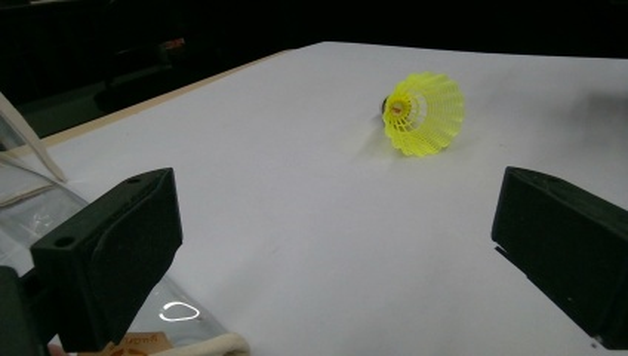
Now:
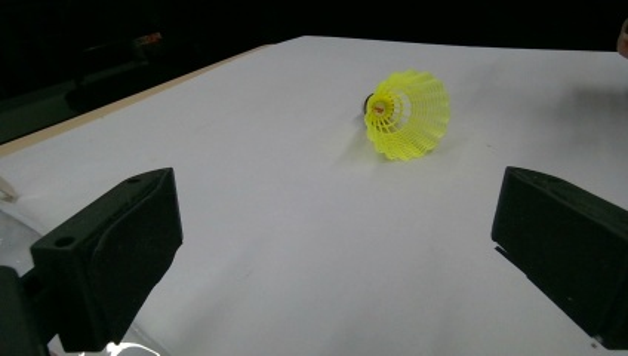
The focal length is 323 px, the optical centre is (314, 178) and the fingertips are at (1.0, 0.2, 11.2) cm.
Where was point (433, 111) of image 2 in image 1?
[448, 112]
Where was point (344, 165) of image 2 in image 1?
[361, 160]
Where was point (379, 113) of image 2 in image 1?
[397, 113]
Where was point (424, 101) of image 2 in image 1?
[439, 102]
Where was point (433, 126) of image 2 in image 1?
[447, 126]
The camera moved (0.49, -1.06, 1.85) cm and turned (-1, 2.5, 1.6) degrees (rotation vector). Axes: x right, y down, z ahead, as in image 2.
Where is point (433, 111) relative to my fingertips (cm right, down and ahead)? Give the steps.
Same point in image 1: (448, 112)
Lens distortion: small
Corrected for the turn = (448, 112) rotated by (1, -2.5, -1.6) degrees = (430, 104)
Shift in y = 104 - 111 = -7 px, too small to triangulate
Depth by eye ≈ 24.1 cm
Right of the camera = (x - centre x) * depth / focal length = (433 - 314) * 24.1 / 323 = 8.9 cm
Down from the camera = (y - centre y) * depth / focal length = (111 - 178) * 24.1 / 323 = -5.0 cm
From the fingertips = (right, down, depth) - fingertips = (8.9, -5.0, 24.1) - (1.0, 0.2, 11.2) = (7.9, -5.2, 12.9) cm
Is that point where the fingertips would close? no
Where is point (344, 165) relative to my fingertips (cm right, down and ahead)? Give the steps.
Same point in image 1: (361, 160)
Lens distortion: small
Corrected for the turn = (361, 160) rotated by (1, -2.5, -1.6) degrees = (346, 153)
Shift in y = 153 - 165 = -12 px
Pixels from centre = 153 - 178 = -25 px
Depth = (focal length * move down - pixels from centre * move ahead) / shift = (323 * (-1.06) - (-25) * 1.85) / (-12) = (-342.38 - (-46.25)) / (-12) = -296.13 / (-12) = 24.7 cm
Right of the camera = (x - centre x) * depth / focal length = (344 - 314) * 24.7 / 323 = 2.3 cm
Down from the camera = (y - centre y) * depth / focal length = (165 - 178) * 24.7 / 323 = -1.0 cm
From the fingertips = (right, down, depth) - fingertips = (2.3, -1.0, 24.7) - (1.0, 0.2, 11.2) = (1.3, -1.2, 13.5) cm
Is that point where the fingertips would close? no
